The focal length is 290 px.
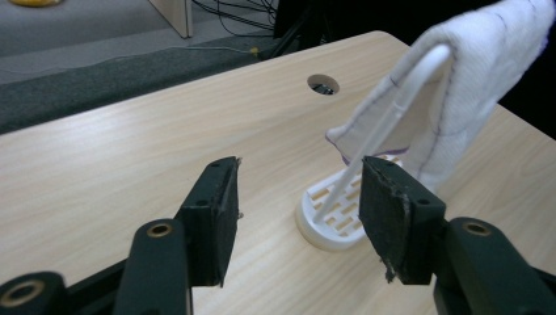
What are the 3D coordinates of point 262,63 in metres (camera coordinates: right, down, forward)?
(-0.023, -0.142, 0.428)

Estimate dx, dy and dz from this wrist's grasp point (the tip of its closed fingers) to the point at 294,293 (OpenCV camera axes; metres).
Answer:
(0.004, 0.104, 0.119)

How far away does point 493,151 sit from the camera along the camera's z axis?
1.277ft

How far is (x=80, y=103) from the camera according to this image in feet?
3.72

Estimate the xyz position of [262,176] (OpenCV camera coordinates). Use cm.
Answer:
(-1.6, 2.0, 30.0)

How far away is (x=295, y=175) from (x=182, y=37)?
1.51 metres

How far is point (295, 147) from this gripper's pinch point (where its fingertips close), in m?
0.22

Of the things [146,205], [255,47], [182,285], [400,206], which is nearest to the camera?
[182,285]

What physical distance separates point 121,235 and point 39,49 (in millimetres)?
1530

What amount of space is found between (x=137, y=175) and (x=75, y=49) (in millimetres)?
1445

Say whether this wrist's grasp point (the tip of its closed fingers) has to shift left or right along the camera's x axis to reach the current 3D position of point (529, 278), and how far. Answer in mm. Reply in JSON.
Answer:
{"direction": "right", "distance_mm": 35}

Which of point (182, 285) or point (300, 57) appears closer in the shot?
point (182, 285)

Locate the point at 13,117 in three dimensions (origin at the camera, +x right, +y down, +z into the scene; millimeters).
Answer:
(-965, -147, 1032)

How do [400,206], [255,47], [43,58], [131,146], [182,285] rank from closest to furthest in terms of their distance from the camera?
[182,285], [400,206], [131,146], [43,58], [255,47]

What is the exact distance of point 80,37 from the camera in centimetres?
140.0

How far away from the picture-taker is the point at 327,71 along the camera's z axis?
44.4 cm

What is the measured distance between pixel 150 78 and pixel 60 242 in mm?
1236

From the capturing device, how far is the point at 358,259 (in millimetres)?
260

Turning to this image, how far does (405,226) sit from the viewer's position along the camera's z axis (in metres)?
0.07

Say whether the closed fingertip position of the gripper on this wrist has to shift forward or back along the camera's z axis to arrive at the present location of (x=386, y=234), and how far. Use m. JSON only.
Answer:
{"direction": "back", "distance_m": 0.031}

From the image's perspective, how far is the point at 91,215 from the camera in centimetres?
24.1

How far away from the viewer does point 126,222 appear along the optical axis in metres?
0.24

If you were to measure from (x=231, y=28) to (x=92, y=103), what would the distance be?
908 millimetres

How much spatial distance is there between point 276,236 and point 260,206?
0.03m

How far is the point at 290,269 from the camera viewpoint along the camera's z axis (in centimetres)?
24.4

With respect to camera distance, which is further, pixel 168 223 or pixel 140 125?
pixel 140 125

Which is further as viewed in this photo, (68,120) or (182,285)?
(68,120)
